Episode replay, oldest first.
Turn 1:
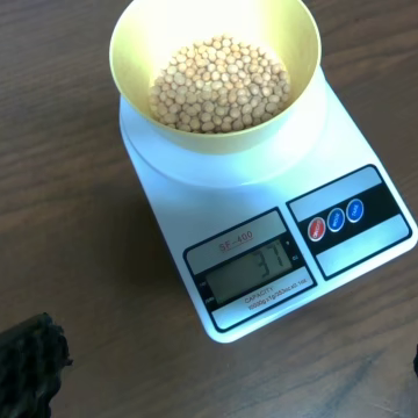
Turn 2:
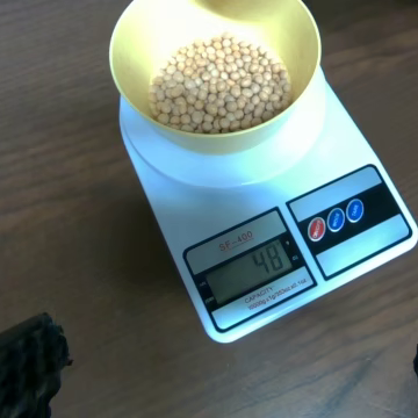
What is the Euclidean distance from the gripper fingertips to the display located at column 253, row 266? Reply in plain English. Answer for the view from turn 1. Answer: It's 5.5 in.
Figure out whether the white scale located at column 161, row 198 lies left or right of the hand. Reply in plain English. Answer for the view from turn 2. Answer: It's left for the white scale located at column 161, row 198.
